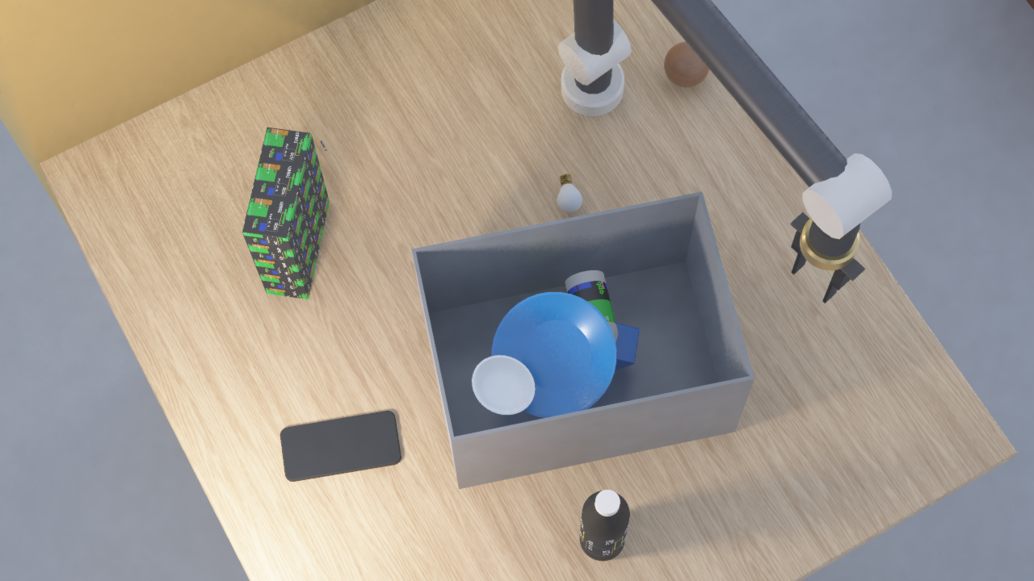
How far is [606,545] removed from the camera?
84.39 inches

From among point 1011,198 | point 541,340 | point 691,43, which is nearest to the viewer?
point 691,43

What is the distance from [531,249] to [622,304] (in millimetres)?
196

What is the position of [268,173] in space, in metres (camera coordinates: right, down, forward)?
(-0.323, -0.153, 2.203)

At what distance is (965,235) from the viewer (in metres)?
3.33

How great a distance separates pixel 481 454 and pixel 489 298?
0.29 metres

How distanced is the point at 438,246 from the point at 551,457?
0.32 metres

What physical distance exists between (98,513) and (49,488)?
0.354 feet

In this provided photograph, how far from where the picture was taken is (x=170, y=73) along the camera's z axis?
2.43 m

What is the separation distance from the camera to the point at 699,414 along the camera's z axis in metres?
2.17

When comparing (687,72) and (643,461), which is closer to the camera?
(643,461)

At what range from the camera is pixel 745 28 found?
351.3cm

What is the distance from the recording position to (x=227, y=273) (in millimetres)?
2383

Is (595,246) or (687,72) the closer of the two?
(595,246)

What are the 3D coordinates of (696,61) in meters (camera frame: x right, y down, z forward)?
(0.257, -0.328, 2.429)

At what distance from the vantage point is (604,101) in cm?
243.8

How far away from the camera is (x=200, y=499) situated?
3.15m
